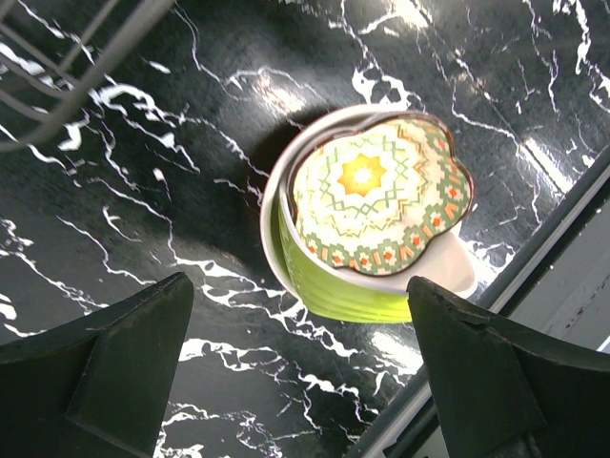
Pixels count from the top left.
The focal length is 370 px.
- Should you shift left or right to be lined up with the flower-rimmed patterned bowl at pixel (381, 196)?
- right
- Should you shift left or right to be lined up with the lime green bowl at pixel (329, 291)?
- right
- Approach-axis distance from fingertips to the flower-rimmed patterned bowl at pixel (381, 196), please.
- 8.1 cm
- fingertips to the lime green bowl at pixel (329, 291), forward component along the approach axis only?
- 0.6 cm
